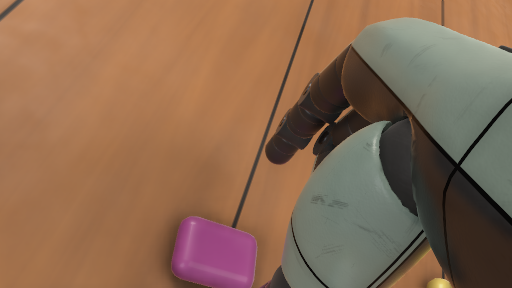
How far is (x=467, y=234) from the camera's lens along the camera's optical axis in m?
0.065

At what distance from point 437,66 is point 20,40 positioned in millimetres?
201

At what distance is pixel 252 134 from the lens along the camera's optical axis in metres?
0.263

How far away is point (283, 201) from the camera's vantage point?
9.90 inches

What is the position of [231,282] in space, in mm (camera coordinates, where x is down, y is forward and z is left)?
(63, 199, 11)

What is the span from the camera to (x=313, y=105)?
176 mm

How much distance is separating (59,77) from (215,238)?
0.110 m

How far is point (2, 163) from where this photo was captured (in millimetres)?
185

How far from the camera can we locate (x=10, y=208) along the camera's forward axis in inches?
7.03

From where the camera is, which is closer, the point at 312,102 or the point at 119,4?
the point at 312,102

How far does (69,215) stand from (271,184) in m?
0.110

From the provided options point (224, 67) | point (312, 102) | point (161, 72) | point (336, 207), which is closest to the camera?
point (336, 207)

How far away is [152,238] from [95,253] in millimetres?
26

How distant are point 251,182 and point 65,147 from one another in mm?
98

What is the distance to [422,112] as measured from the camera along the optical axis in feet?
0.270

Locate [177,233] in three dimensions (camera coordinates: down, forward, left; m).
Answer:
(0.042, 0.205, 0.037)

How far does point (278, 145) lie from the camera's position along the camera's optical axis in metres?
0.203

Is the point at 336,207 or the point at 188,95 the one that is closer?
the point at 336,207

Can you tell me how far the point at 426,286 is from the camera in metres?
0.278

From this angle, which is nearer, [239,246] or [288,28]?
[239,246]

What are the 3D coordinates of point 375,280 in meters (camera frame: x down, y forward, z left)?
(0.029, 0.094, -0.026)

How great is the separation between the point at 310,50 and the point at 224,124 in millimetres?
113

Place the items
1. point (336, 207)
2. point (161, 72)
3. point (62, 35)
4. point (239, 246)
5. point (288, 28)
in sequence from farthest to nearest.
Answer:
1. point (288, 28)
2. point (161, 72)
3. point (62, 35)
4. point (239, 246)
5. point (336, 207)
